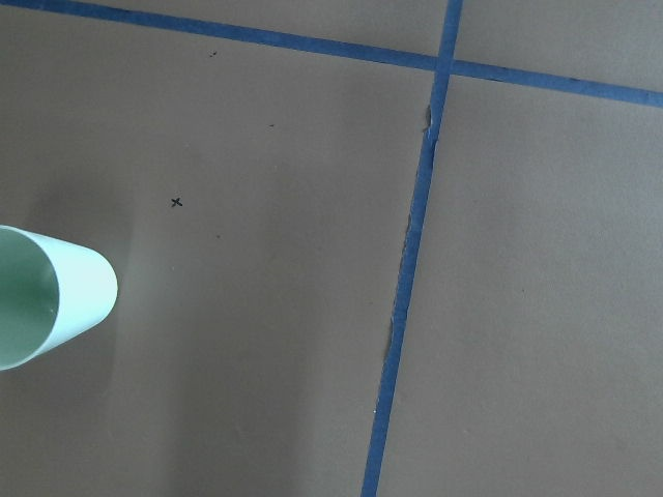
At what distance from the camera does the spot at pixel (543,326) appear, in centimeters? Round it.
It's roughly 32 centimeters from the lens.

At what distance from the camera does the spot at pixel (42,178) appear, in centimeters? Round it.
It's roughly 34 centimeters from the lens.

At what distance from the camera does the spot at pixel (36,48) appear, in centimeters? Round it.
It's roughly 34 centimeters from the lens.

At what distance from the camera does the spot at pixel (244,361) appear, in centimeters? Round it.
It's roughly 33 centimeters from the lens.

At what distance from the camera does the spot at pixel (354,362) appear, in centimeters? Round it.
It's roughly 33 centimeters from the lens.

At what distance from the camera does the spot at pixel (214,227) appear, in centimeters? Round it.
It's roughly 33 centimeters from the lens.

